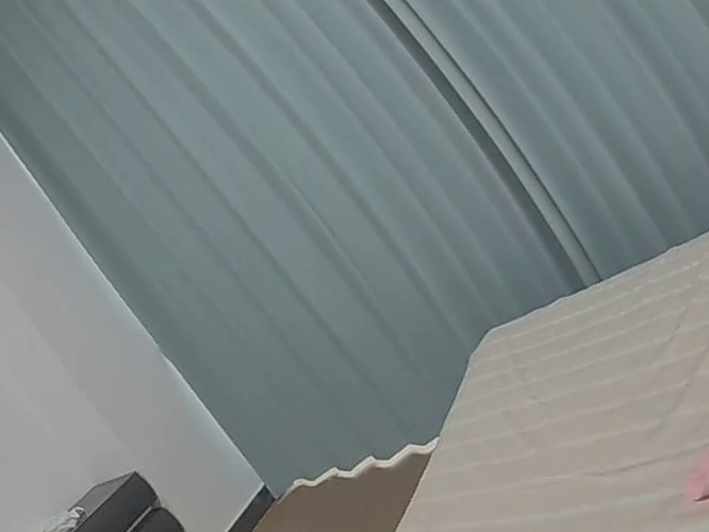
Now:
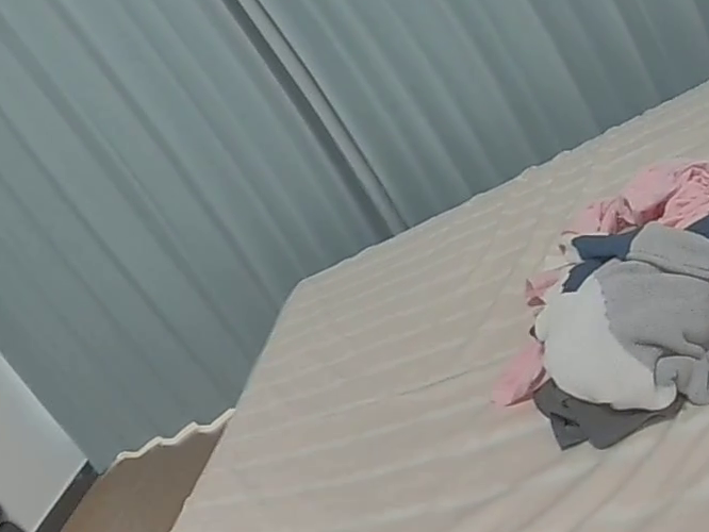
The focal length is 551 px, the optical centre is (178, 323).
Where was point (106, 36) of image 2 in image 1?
[291, 82]
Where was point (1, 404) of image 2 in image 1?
[184, 429]
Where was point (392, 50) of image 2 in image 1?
[580, 92]
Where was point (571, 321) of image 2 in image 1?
out of view
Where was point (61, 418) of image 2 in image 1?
[241, 445]
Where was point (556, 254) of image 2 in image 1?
out of view
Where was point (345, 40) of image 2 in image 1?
[532, 83]
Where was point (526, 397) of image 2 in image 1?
out of view
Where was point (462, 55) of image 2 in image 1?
[652, 96]
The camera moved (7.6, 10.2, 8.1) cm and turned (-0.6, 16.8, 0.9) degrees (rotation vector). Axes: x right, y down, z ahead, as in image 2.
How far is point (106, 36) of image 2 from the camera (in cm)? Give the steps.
Same point in image 1: (291, 82)
Lens distortion: too large to triangulate
Depth by eye: about 153.8 cm
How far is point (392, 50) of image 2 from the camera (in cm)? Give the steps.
Same point in image 1: (580, 92)
Lens distortion: too large to triangulate
Depth by eye: about 128.9 cm
